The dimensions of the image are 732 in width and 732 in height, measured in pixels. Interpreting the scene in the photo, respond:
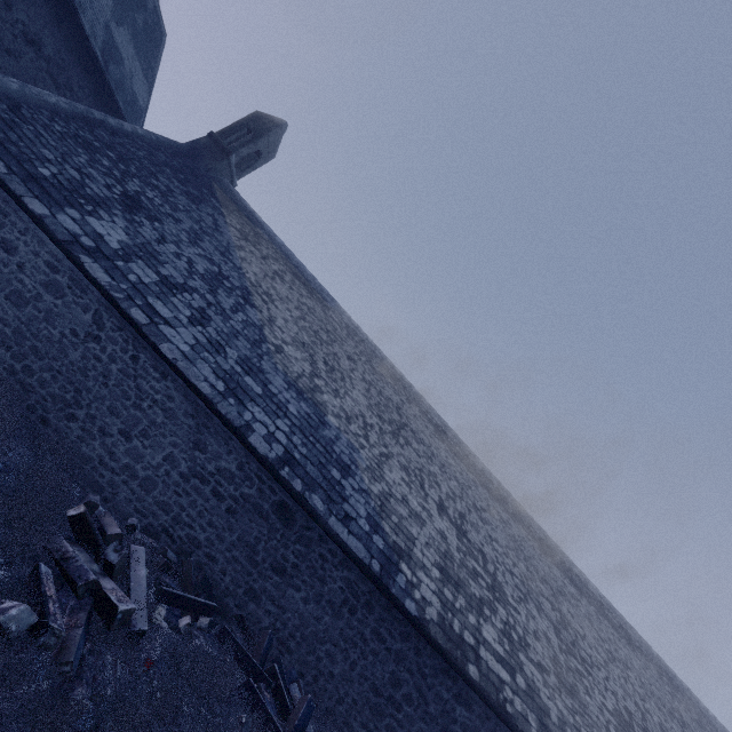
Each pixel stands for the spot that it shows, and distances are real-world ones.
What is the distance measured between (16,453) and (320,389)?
21.5 feet

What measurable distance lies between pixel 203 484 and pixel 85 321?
411 centimetres

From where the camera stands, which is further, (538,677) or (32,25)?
(32,25)

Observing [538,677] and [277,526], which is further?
[538,677]

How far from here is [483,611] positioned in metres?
9.61

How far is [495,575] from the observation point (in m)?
11.3

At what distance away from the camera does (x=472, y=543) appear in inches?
452

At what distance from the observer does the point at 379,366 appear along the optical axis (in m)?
15.1

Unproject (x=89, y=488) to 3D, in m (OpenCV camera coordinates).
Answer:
(-5.26, 2.34, 6.96)

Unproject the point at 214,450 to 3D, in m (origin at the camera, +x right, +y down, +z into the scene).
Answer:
(-3.17, 1.76, 7.65)

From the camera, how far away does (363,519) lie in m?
8.60

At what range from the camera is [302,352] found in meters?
11.3

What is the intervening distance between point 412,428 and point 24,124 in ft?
45.4

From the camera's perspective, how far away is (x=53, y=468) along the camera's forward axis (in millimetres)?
6125

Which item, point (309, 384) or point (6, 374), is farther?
point (309, 384)

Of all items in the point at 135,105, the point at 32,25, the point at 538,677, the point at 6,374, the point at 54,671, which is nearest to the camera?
the point at 54,671

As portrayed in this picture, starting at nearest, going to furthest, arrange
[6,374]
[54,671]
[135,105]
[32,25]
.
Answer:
[54,671] < [6,374] < [32,25] < [135,105]

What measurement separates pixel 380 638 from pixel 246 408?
569 cm

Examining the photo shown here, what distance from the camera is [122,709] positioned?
3873mm

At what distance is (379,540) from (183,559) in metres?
4.11

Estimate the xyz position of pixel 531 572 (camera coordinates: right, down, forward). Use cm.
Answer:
(604, 754, 1337)

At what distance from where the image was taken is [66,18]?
35.1 ft

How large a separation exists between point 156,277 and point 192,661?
775 cm
